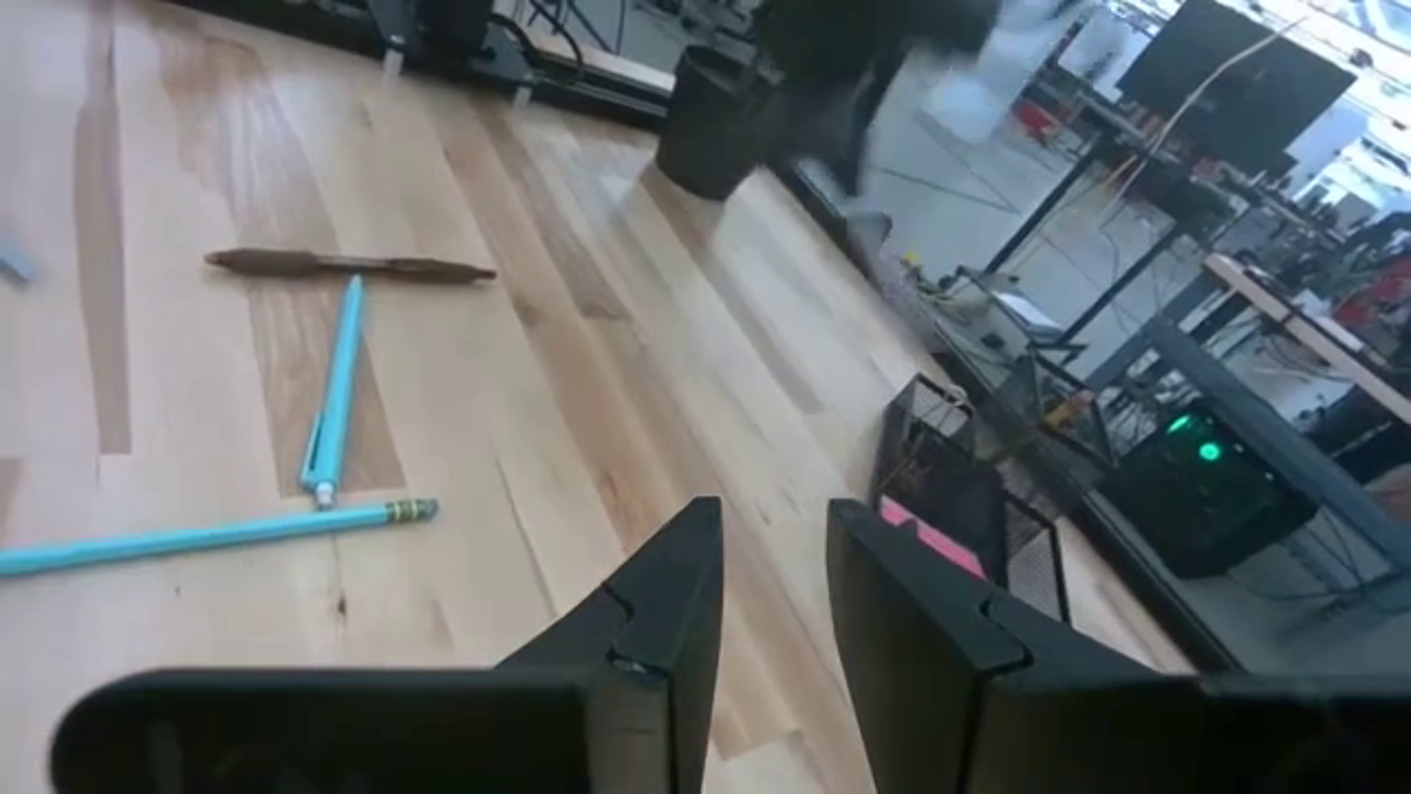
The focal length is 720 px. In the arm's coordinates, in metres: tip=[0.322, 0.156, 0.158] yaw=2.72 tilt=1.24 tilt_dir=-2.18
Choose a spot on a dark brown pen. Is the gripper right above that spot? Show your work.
Dark brown pen: pixel (243, 261)
Spot straight below the gripper: below the picture
Gap right in the picture ≈ -0.161 m
Gap up in the picture ≈ 0.222 m
Picture right, in the arm's axes = (cos(yaw), sin(yaw)) = (cos(2.72), sin(2.72)) = (-0.912, 0.409)
Picture up, in the arm's axes = (-sin(yaw), cos(yaw)) = (-0.409, -0.912)
Move = gap right × picture right + gap up × picture up = -0.161 × (-0.912, 0.409) + 0.222 × (-0.409, -0.912) = (0.056, -0.268) m
New position = tip + move = (0.322, 0.156) + (0.056, -0.268) = (0.378, -0.112) m
Distance to move = √(0.056² + (-0.268)²) = 0.274 m
Lined up (within 0.02 m)? 0.274 ≥ 0.02, so no
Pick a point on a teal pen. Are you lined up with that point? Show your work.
Teal pen: pixel (320, 475)
Spot straight below the gripper: below the picture
Gap right in the picture ≈ -0.085 m
Gap up in the picture ≈ 0.116 m
Picture right, in the arm's axes = (cos(yaw), sin(yaw)) = (cos(2.72), sin(2.72)) = (-0.912, 0.409)
Picture up, in the arm's axes = (-sin(yaw), cos(yaw)) = (-0.409, -0.912)
Move = gap right × picture right + gap up × picture up = -0.085 × (-0.912, 0.409) + 0.116 × (-0.409, -0.912) = (0.030, -0.141) m
New position = tip + move = (0.322, 0.156) + (0.030, -0.141) = (0.352, 0.015) m
Distance to move = √(0.030² + (-0.141)²) = 0.144 m
Lined up (within 0.02 m)? 0.144 ≥ 0.02, so no
